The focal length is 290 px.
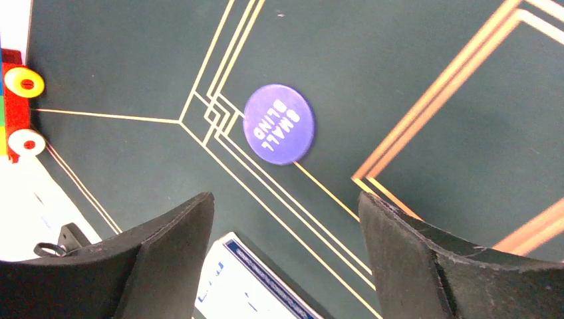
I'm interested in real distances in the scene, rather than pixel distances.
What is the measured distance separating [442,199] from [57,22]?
13.52 inches

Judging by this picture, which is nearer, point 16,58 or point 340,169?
point 340,169

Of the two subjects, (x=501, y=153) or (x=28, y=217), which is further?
(x=28, y=217)

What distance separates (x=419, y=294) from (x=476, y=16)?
0.112 m

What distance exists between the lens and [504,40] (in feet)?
0.380

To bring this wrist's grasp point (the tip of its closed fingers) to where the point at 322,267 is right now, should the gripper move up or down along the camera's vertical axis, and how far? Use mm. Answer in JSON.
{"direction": "down", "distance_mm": 40}

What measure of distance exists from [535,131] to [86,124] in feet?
1.102

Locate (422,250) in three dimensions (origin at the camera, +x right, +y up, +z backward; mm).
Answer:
(38, -24, -80)

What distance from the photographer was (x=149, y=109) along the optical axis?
0.227m

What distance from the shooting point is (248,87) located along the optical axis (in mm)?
179

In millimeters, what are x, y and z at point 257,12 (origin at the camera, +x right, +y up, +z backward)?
(-17, 86, -165)

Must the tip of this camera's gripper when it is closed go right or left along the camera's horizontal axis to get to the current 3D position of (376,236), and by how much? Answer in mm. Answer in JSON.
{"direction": "right", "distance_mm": 39}

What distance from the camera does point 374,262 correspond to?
126mm

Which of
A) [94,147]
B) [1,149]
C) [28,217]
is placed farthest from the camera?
[28,217]

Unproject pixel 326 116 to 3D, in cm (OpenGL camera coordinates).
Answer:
(2.1, 2.6, -15.9)

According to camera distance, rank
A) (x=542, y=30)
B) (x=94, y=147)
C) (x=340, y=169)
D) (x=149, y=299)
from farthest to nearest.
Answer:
(x=94, y=147), (x=340, y=169), (x=542, y=30), (x=149, y=299)

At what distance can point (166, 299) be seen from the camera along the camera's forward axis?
0.304 feet

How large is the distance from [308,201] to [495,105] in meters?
0.105

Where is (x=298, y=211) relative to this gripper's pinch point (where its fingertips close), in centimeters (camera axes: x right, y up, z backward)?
(0.9, -0.4, -3.4)

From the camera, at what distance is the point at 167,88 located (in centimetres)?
21.2

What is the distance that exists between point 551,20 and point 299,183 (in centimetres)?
13.3

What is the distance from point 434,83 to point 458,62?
1.2cm

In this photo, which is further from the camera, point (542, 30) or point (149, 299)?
point (542, 30)

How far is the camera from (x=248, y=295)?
193 mm

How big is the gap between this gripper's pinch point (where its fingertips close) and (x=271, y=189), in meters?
0.042

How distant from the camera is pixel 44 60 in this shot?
28.6cm

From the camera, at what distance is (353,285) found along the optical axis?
0.175 meters
